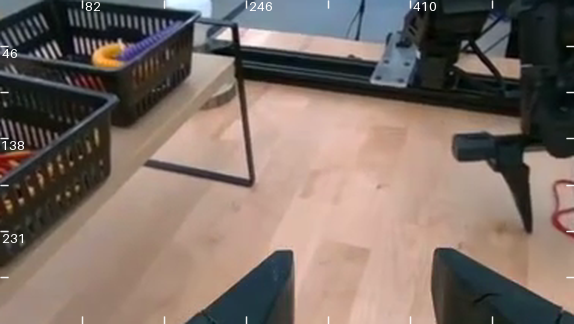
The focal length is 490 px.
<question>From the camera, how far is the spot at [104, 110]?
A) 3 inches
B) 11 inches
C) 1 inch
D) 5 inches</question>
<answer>B</answer>
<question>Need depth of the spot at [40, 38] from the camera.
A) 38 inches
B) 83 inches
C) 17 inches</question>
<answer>C</answer>
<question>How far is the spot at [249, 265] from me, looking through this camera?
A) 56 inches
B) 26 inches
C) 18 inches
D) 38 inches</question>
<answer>C</answer>
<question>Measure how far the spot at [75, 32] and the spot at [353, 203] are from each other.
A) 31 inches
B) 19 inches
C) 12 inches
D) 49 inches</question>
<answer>C</answer>
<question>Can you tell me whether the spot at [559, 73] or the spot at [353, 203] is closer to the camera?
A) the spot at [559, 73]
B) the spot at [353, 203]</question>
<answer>A</answer>
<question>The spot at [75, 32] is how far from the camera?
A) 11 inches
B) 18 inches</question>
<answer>B</answer>
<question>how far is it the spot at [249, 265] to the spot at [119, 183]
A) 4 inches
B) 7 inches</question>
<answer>B</answer>
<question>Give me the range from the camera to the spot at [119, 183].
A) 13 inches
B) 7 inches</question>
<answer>A</answer>
